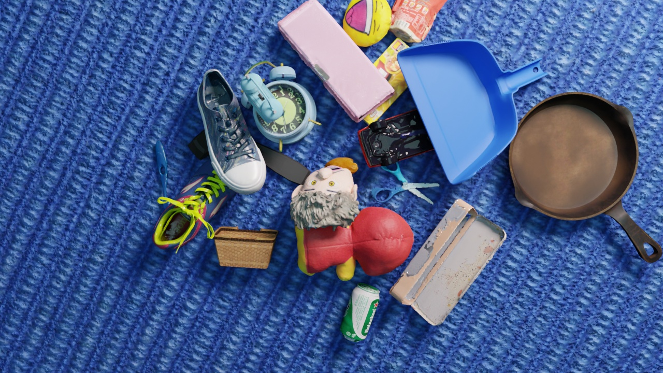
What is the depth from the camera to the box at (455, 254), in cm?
85.7
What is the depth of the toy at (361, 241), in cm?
86.0
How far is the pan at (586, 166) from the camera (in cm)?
86.6
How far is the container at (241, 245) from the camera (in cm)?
88.2
